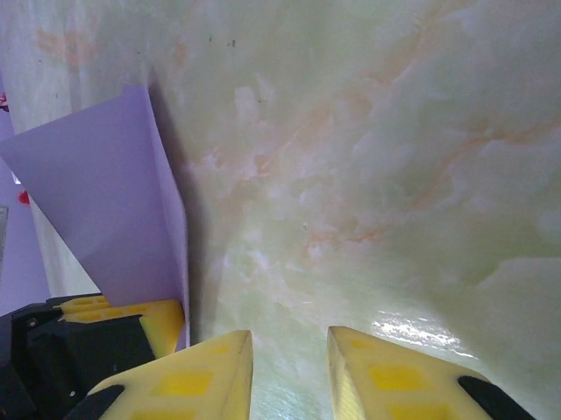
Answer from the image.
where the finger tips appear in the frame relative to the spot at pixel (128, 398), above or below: above
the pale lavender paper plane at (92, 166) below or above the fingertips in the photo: above
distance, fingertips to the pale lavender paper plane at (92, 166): 15.0 centimeters
